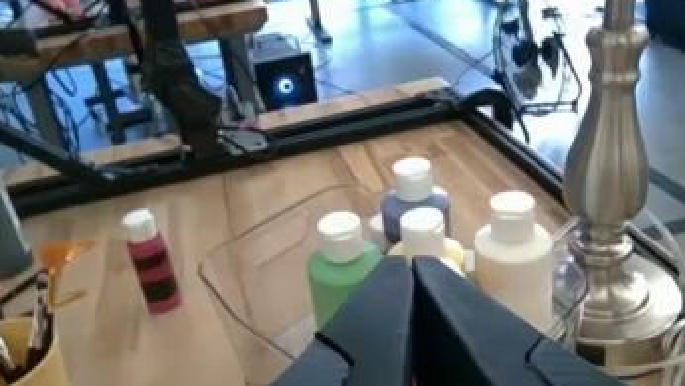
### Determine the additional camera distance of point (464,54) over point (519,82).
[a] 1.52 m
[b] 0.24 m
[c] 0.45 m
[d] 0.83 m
d

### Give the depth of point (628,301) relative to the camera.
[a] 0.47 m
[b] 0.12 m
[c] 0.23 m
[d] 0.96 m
a

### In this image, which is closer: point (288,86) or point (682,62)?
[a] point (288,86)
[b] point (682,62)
a

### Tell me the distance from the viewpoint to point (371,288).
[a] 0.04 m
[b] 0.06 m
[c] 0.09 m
c

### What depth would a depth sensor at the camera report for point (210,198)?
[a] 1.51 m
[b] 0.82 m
b

